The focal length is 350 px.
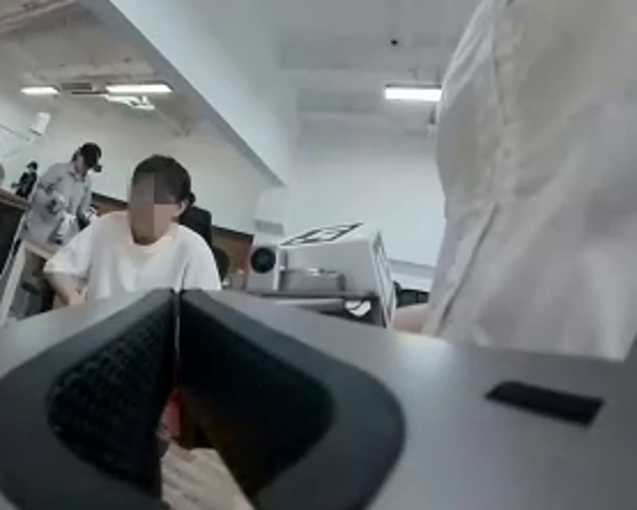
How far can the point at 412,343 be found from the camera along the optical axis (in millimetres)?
88

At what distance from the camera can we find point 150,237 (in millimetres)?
1026

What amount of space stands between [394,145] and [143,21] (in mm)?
3508

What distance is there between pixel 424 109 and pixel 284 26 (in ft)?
6.312

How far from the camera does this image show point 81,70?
156.19 inches

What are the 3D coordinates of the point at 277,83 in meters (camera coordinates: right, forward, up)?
(-0.363, 3.609, 1.864)

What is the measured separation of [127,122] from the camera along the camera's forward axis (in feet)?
15.542

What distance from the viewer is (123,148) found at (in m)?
4.724

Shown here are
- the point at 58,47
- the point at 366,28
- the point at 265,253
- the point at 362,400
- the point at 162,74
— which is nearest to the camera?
the point at 362,400

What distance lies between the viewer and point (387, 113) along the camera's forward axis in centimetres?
431.5

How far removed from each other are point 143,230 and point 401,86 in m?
2.886

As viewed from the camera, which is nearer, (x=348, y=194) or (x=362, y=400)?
(x=362, y=400)

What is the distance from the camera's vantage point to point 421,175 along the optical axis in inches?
173.53

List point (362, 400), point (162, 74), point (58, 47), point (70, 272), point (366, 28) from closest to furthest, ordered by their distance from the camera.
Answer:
point (362, 400) → point (70, 272) → point (162, 74) → point (366, 28) → point (58, 47)

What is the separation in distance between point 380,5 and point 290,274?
339.7 cm

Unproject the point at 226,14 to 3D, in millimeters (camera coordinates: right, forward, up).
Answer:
(-630, 2368, 1953)

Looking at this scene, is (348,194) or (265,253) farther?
(348,194)

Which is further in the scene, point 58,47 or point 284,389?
point 58,47

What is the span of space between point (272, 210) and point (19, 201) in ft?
11.539

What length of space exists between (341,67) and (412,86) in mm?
864

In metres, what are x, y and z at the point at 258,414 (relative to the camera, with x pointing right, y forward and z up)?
(-0.013, 0.096, -0.042)

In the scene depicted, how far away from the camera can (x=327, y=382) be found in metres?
0.078

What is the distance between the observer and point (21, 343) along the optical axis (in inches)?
2.44
